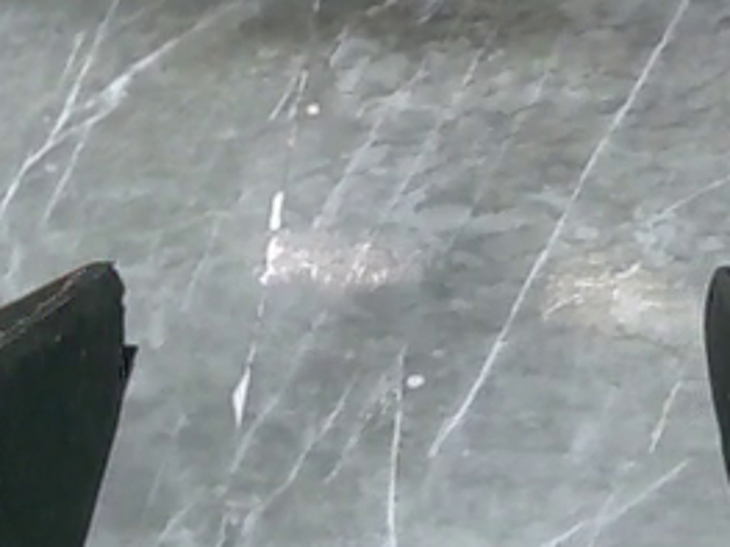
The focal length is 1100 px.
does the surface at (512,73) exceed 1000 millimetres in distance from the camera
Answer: No
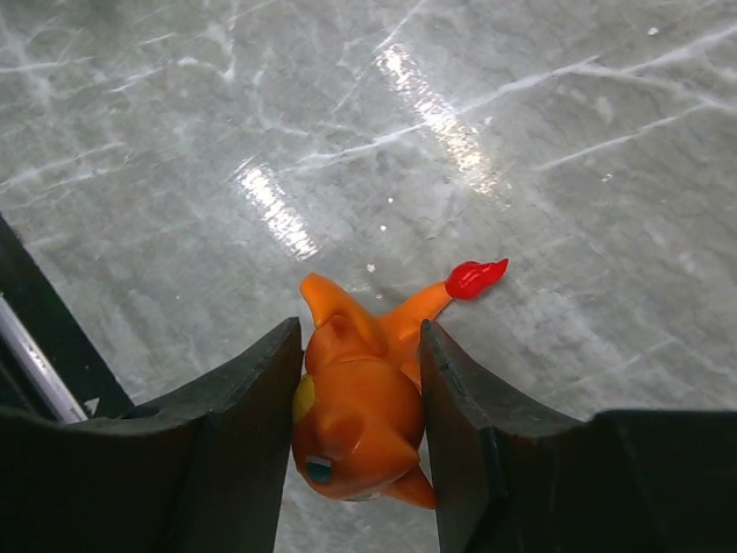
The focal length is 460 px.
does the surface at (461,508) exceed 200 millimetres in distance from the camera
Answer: No
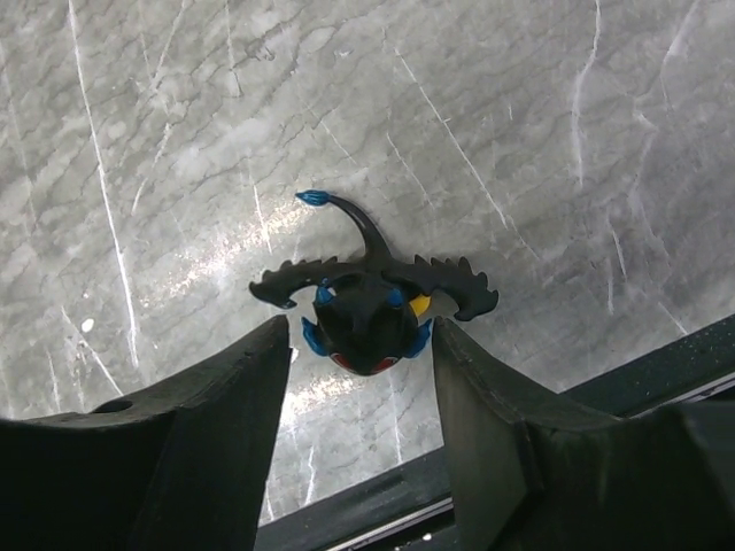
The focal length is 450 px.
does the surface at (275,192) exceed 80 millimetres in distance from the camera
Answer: Yes
